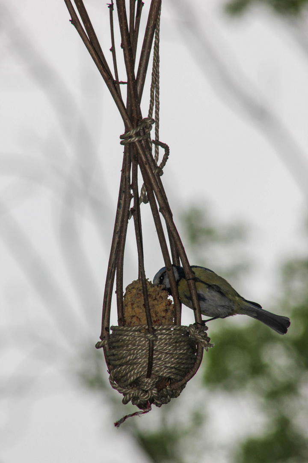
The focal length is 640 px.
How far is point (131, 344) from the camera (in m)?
0.441
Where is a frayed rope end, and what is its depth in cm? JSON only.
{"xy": [133, 414], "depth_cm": 44.5}
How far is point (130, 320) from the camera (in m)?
0.465
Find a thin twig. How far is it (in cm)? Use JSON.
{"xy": [122, 238], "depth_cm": 45.8}
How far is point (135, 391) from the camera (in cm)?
44.4
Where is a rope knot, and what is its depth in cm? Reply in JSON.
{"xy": [132, 132], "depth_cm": 45.1}
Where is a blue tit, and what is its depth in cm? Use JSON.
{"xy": [218, 297], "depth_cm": 53.3}
